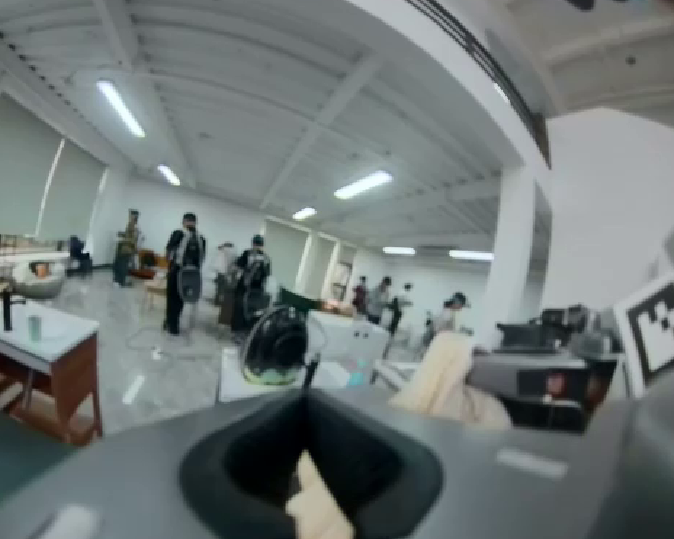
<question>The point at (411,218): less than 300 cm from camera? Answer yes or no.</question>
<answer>no</answer>
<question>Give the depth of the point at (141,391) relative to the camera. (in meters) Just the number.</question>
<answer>1.149</answer>
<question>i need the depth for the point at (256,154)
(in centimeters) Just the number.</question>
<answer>308.9</answer>
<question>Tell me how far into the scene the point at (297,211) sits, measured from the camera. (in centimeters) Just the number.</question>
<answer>509.6</answer>
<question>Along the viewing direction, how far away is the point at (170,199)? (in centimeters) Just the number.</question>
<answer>411.4</answer>
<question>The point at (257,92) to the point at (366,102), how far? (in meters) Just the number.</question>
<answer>1.053</answer>
